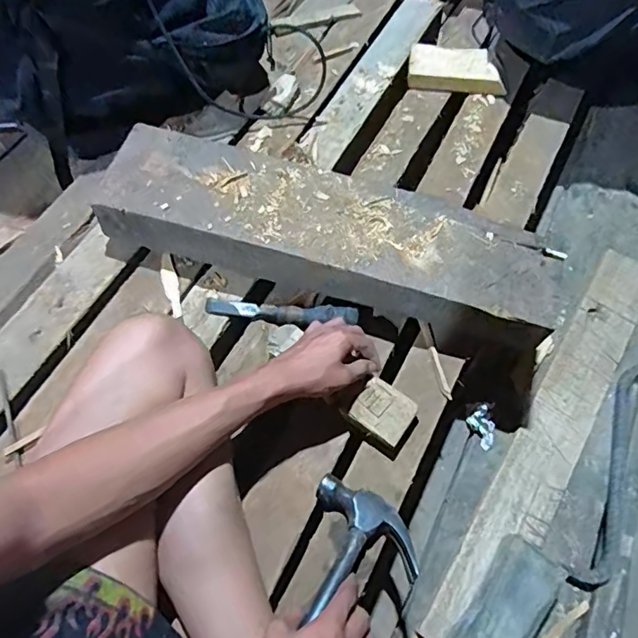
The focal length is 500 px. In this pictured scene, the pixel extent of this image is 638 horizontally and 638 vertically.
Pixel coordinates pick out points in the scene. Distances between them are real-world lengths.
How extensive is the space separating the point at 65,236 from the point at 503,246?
0.58m

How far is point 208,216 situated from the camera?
0.59m

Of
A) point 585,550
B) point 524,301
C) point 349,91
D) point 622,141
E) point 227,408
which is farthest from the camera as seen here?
point 622,141

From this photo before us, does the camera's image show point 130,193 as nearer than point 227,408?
No

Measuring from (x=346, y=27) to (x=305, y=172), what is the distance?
44.1cm

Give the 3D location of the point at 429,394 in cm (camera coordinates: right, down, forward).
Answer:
(13.4, 9.1, 59.9)

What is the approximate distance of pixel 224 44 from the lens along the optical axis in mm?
697

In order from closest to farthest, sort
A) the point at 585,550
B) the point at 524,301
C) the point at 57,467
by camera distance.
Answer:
the point at 57,467, the point at 524,301, the point at 585,550

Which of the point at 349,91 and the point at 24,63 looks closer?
the point at 24,63

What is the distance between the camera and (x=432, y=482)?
26.40 inches

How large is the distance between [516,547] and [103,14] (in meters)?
0.80

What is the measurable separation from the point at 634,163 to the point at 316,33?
63.6 centimetres

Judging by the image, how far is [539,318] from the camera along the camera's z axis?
0.56m

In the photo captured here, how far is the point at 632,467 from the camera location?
67.4 cm

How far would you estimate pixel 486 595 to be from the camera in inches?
22.11

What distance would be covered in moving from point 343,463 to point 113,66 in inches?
22.89

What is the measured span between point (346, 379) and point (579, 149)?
0.73 metres

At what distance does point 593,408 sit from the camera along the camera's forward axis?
0.70m

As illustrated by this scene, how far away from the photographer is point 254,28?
27.62 inches

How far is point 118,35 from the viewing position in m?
0.62

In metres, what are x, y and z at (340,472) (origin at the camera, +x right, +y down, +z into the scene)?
(0.024, 0.172, 0.559)

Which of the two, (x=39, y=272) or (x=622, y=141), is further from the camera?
(x=622, y=141)

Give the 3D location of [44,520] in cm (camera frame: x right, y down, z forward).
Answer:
(-19.7, 14.4, 35.7)
